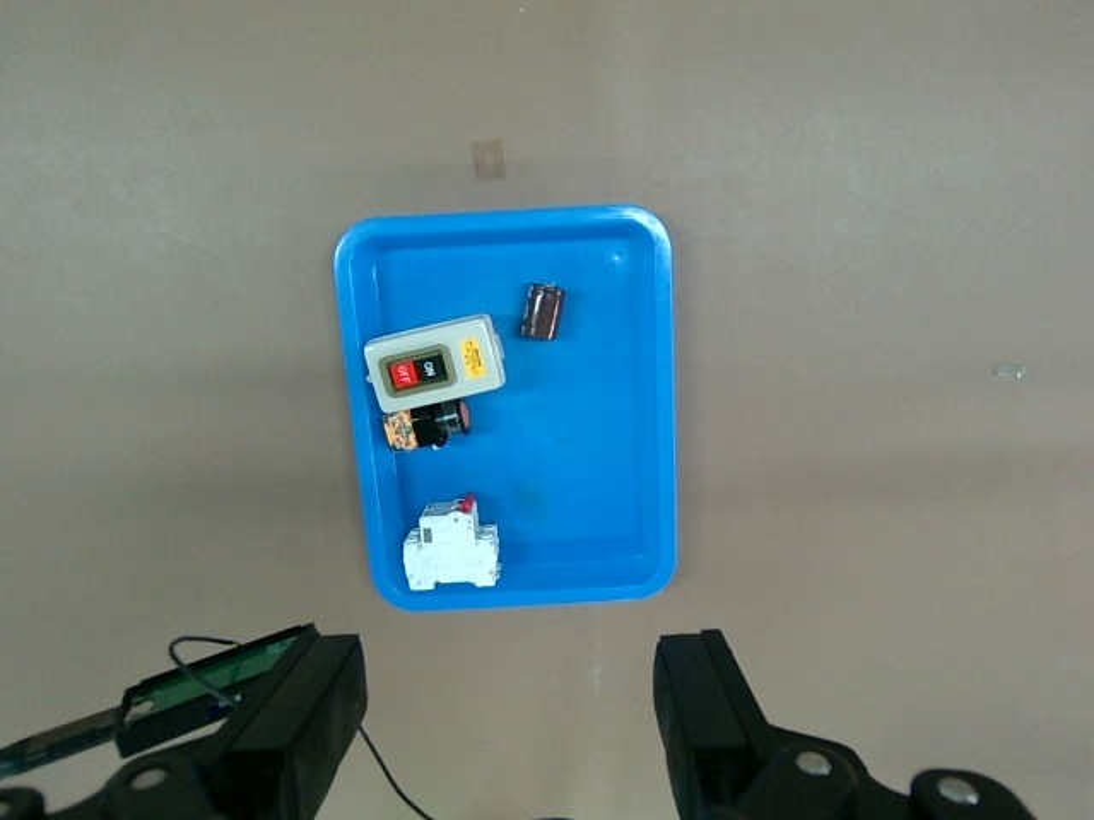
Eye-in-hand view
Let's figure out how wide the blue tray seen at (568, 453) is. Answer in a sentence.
For the blue tray seen at (568, 453), the width is 26.0 centimeters.
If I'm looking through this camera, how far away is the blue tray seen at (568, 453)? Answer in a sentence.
From where the picture was taken, the blue tray seen at (568, 453) is about 57.8 centimeters away.
